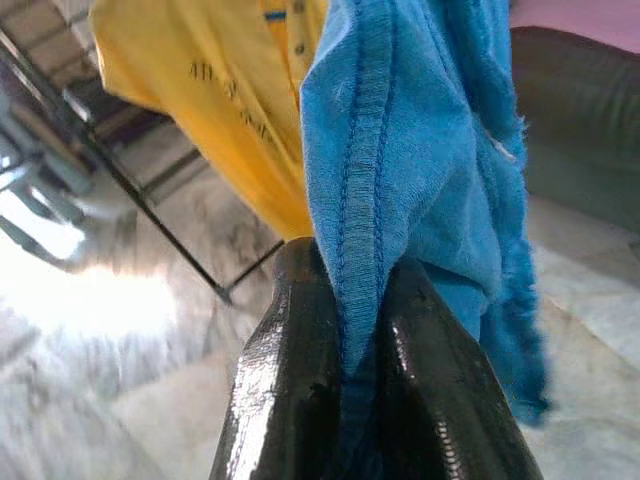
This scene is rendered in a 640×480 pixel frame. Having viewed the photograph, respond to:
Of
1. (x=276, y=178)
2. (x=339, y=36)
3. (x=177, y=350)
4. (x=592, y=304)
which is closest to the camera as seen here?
(x=339, y=36)

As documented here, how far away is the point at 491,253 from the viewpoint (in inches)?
4.85

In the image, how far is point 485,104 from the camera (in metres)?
0.129

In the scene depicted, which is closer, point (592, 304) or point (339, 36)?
point (339, 36)

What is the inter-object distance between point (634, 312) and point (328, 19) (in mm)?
915

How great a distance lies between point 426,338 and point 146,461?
1.005 m

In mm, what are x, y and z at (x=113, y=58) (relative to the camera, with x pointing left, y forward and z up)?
(297, 568, 260)

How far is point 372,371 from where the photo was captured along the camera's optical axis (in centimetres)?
6.8

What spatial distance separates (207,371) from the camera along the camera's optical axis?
95.6cm

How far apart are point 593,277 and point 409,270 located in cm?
93.4

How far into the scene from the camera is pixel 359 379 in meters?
0.068

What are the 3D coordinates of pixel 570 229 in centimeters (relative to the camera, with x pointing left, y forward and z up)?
(-56.0, 89.1, 2.4)

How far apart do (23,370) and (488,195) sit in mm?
1458

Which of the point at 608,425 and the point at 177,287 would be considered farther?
the point at 177,287

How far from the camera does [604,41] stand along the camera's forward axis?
0.572 m

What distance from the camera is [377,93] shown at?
0.080 m

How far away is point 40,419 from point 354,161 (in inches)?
50.93

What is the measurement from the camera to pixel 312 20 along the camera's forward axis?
0.489 m

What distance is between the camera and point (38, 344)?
122.9 cm

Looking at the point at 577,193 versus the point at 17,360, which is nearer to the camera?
the point at 577,193

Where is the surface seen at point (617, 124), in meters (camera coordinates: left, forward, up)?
(-0.457, 0.610, 0.179)

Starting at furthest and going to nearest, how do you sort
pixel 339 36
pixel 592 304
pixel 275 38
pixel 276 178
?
pixel 592 304 → pixel 276 178 → pixel 275 38 → pixel 339 36

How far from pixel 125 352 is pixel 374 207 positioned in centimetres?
119.1
